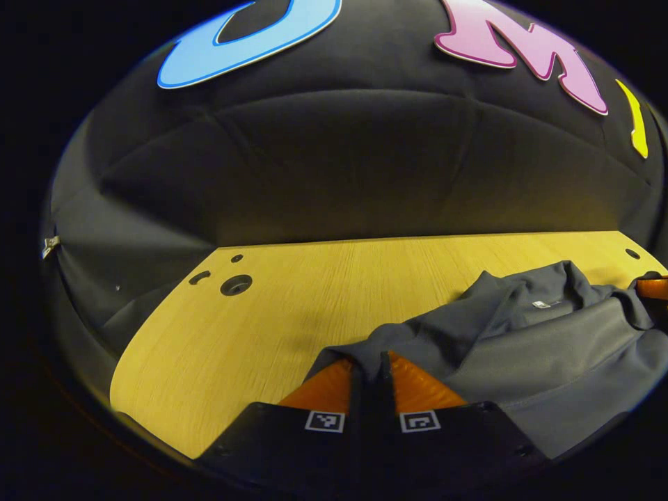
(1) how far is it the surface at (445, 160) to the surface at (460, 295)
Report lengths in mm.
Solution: 195 mm
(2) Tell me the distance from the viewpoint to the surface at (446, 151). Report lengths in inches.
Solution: 9.2 in
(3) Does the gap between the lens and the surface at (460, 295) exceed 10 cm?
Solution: Yep
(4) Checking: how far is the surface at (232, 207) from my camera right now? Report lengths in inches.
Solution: 13.3 in
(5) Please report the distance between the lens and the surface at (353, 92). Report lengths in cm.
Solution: 19.8 cm
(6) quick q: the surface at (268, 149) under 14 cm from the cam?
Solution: Nope
